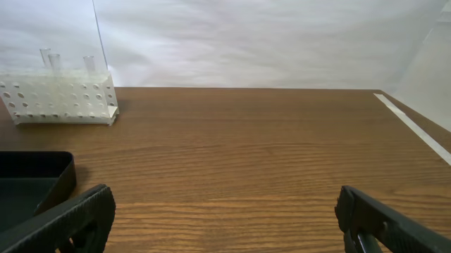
To bring the tool in line with the white rack at x=60, y=100, nudge it left.
Measured along the approach axis, the fingertips are short of the white rack at x=60, y=100 by 28 cm.
